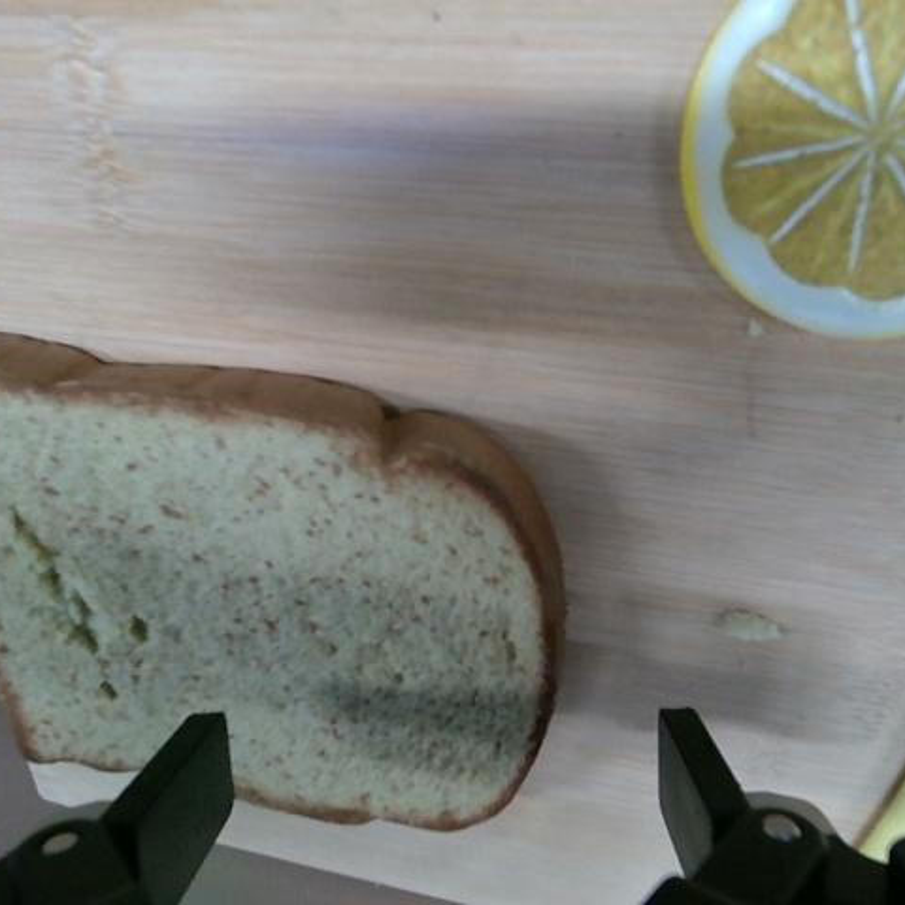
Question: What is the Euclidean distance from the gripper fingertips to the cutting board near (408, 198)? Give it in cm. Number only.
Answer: 11.1

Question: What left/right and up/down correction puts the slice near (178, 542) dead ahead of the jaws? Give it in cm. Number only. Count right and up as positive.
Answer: -5.6, +4.3

